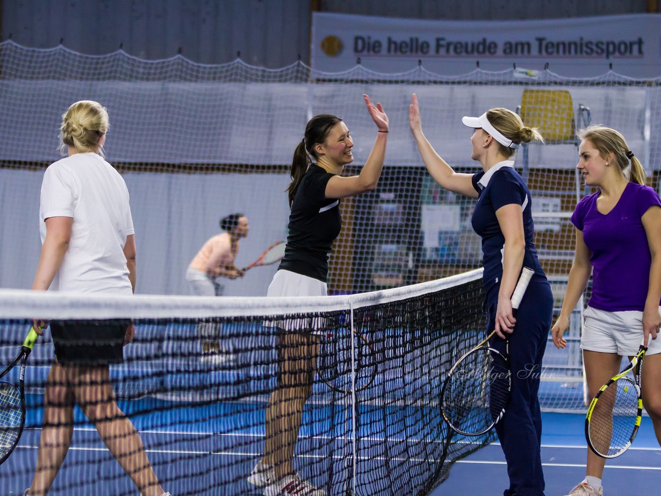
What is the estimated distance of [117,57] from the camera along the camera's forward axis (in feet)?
85.7

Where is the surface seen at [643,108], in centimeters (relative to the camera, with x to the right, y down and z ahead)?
(346, -154, 1767)

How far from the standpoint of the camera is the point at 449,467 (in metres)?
8.02

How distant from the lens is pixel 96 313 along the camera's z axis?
3.53 metres

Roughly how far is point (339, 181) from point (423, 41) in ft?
61.9

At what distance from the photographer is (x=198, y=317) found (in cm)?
421

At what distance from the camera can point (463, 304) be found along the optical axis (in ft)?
28.4

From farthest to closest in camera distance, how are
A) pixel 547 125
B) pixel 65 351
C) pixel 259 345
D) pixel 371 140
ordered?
pixel 371 140
pixel 547 125
pixel 259 345
pixel 65 351

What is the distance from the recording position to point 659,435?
6.60 meters

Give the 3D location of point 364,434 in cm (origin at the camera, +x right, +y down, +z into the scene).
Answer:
(17, 95, 813)

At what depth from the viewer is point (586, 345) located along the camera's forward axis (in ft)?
22.0

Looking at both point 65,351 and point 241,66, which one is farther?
point 241,66

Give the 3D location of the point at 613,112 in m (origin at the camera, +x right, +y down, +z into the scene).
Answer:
(3.17, -1.52, 17.87)

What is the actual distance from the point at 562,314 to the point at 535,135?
1.10 metres

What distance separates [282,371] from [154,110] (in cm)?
1650

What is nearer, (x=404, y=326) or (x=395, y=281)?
(x=404, y=326)

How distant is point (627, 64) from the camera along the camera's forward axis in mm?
24158

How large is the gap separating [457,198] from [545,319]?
16.2 meters

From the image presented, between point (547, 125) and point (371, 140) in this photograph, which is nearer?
point (547, 125)

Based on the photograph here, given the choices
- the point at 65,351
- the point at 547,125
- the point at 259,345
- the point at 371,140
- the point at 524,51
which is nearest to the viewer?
the point at 65,351

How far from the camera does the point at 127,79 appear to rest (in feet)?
81.2

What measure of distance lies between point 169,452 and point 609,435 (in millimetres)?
2468

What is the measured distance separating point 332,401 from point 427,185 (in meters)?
16.5
